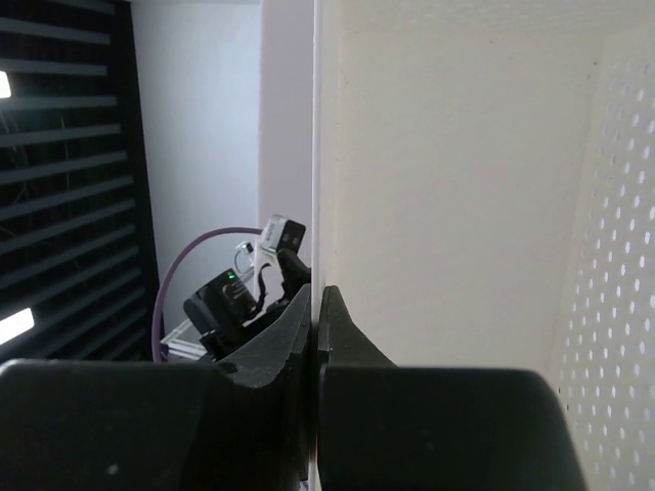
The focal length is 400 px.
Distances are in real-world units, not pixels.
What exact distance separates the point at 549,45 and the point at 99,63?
2.012 meters

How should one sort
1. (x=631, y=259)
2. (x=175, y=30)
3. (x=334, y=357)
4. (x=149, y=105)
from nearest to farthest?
(x=334, y=357) < (x=631, y=259) < (x=175, y=30) < (x=149, y=105)

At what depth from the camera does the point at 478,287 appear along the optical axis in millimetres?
200

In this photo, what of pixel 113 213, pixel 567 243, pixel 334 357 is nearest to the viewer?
pixel 334 357

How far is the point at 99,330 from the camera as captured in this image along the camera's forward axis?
208.7 centimetres

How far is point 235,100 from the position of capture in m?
1.730

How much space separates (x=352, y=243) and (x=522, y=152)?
9.1 centimetres

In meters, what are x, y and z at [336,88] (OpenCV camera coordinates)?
(0.000, -0.070, 0.183)

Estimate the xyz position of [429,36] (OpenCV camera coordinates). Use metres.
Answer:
(0.041, -0.091, 0.175)

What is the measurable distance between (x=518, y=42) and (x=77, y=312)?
230.2 cm

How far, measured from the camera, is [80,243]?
189.5 cm

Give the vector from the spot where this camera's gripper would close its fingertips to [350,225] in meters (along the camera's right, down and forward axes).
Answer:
(0.013, -0.027, 0.051)

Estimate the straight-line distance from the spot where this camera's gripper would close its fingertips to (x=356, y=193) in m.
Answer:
0.065

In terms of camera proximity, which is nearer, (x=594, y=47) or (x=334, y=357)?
(x=334, y=357)

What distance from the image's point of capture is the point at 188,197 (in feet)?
6.331

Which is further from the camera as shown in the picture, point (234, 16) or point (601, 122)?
point (234, 16)

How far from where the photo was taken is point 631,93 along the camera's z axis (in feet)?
0.544

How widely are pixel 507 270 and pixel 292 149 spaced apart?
1.665 feet

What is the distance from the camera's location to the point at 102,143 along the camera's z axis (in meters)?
1.846

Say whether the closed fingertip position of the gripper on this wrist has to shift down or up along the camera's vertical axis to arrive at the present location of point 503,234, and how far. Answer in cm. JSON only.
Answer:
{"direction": "up", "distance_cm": 2.3}

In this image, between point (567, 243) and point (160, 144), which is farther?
point (160, 144)

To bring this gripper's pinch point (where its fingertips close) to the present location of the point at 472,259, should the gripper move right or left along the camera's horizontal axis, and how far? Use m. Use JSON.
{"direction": "right", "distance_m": 0.072}

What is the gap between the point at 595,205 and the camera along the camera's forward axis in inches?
7.15

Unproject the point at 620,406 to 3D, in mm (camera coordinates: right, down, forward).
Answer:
(130, 75, 182)

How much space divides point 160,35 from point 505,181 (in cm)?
196.2

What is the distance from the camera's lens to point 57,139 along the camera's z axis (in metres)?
1.651

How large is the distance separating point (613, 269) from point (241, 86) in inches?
69.08
